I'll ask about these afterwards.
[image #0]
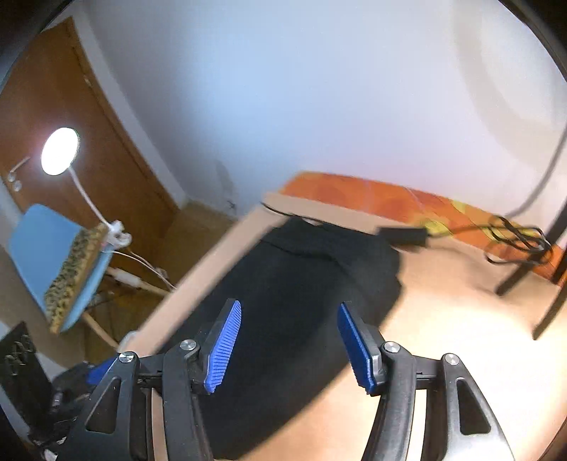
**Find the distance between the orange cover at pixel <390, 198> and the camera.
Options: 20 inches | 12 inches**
12 inches

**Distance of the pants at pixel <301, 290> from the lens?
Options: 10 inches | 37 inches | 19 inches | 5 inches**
10 inches

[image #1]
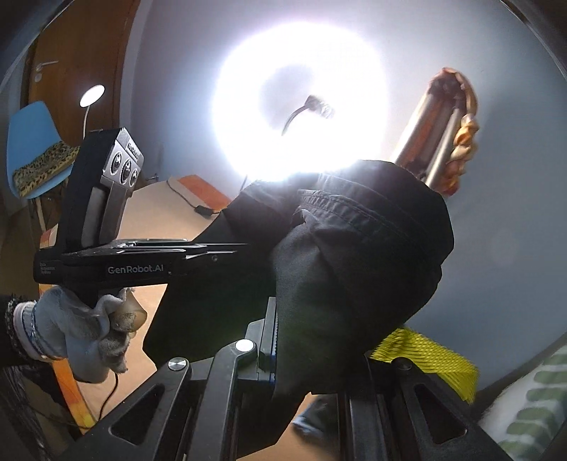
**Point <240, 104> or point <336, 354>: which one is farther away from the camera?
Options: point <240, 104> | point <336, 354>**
point <240, 104>

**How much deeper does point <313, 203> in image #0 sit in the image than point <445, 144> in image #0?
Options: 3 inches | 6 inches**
6 inches

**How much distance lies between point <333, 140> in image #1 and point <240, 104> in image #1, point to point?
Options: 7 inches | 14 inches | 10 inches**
14 inches

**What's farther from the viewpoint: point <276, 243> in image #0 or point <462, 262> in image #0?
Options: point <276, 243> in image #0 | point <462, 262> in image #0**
point <276, 243> in image #0

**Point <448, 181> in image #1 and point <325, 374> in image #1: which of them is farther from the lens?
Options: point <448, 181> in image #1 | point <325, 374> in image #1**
point <448, 181> in image #1

